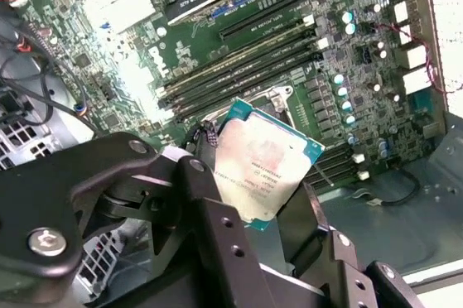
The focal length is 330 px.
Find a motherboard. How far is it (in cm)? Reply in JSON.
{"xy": [161, 64], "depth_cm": 30.0}
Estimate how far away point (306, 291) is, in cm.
9.3
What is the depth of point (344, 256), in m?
0.11
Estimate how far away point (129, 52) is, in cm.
29.6
